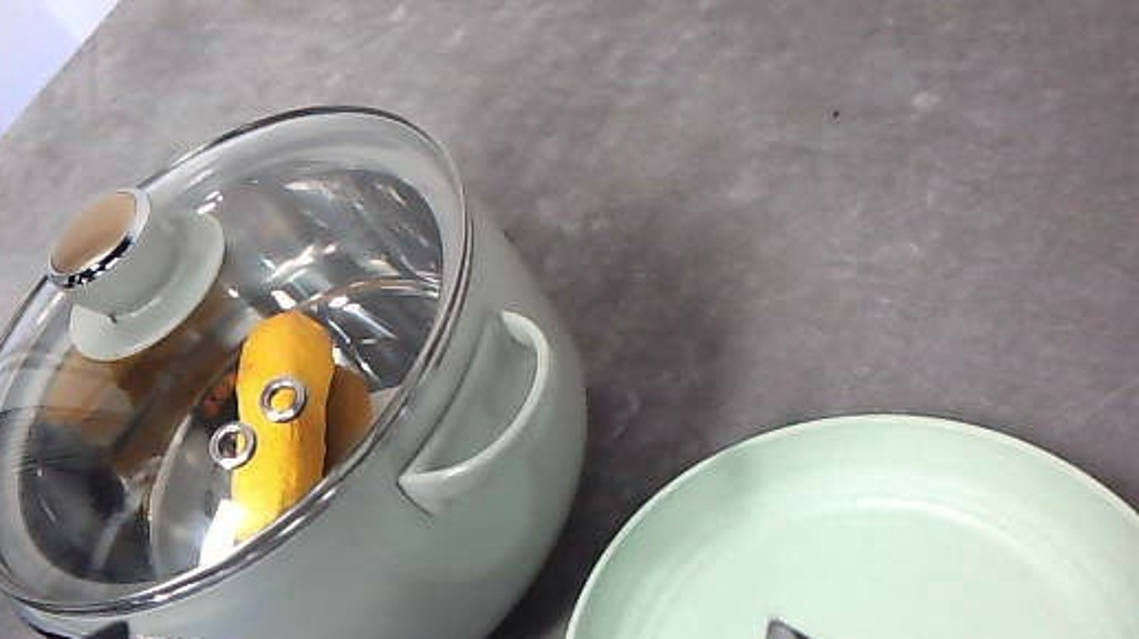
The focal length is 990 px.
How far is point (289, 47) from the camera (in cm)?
79.6
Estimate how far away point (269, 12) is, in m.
0.848
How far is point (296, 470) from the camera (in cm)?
39.3
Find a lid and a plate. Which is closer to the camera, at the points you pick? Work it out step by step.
Lid: at (230, 325), depth ≈ 48.7 cm
Plate: at (955, 558), depth ≈ 34.3 cm
Depths: 34.3 < 48.7
Closer: plate
